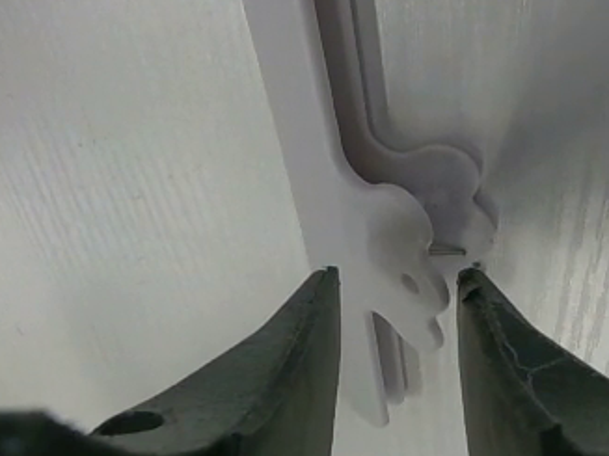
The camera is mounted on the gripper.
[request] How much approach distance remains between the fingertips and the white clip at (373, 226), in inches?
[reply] 0.4 in
